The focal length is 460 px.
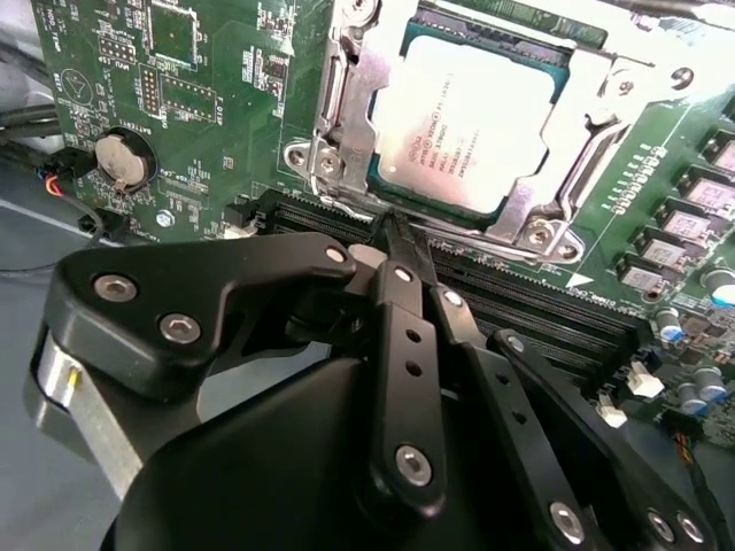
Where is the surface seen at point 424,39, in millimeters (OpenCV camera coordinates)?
(15, -59, 115)

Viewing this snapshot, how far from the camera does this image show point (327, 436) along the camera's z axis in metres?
0.072

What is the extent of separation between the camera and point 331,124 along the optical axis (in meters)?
0.138

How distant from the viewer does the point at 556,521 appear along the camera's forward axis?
6.5 centimetres

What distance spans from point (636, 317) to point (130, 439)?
6.18 inches

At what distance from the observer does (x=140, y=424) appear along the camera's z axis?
0.218 ft

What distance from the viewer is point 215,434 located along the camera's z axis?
0.064 metres

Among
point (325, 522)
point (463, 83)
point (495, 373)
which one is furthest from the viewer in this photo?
point (463, 83)

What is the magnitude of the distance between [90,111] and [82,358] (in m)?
0.134

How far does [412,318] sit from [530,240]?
0.061 m

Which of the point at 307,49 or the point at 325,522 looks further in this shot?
the point at 307,49

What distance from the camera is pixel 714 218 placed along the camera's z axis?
5.05 inches

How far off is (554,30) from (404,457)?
0.345ft

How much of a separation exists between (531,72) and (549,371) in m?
0.076

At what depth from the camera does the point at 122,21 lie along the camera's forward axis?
0.142 metres

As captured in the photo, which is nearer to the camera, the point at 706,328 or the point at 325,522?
the point at 325,522

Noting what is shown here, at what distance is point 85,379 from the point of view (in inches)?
2.73

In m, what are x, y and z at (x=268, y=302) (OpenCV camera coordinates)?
(-0.021, 0.007, 0.100)

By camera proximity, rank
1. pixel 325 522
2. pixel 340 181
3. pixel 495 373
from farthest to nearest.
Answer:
pixel 340 181, pixel 495 373, pixel 325 522

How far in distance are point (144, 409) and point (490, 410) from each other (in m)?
0.060

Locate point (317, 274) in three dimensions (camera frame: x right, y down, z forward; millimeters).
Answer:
(-11, 1, 105)

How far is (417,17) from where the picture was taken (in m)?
0.114
